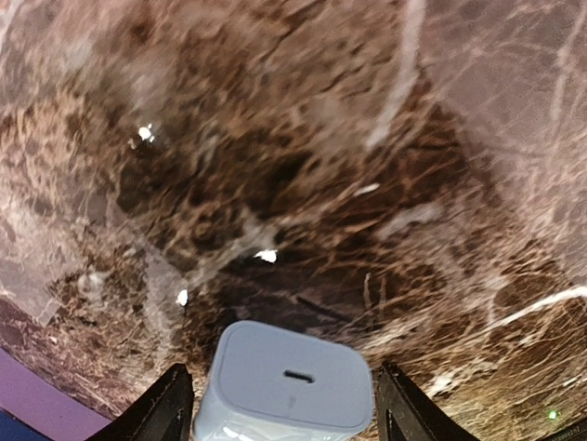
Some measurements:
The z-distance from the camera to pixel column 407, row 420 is seven centimetres.
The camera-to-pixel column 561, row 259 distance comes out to seven centimetres.
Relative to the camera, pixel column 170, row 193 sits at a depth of six centimetres.
